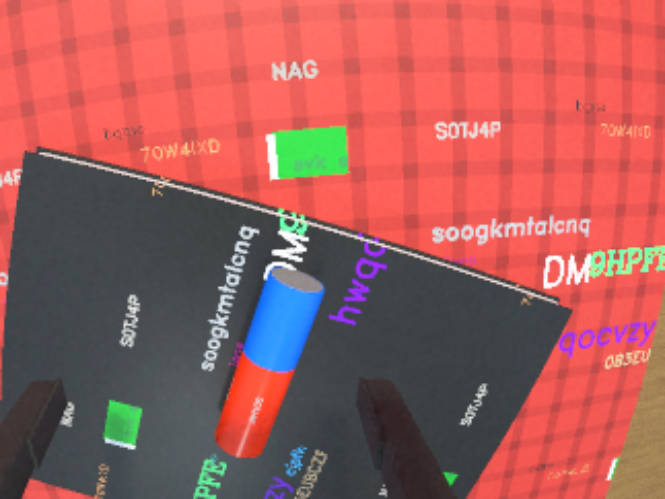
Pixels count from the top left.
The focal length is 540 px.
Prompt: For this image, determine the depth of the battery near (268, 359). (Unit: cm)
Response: 16.2 centimetres

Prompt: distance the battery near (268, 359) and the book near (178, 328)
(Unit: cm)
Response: 3.5 centimetres

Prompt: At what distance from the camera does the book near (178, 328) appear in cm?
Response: 17.4 centimetres

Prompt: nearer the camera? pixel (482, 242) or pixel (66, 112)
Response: pixel (66, 112)

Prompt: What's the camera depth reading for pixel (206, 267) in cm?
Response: 16.8 centimetres

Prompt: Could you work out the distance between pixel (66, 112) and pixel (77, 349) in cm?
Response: 8.2 centimetres

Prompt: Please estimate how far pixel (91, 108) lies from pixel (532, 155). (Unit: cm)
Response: 15.1 centimetres

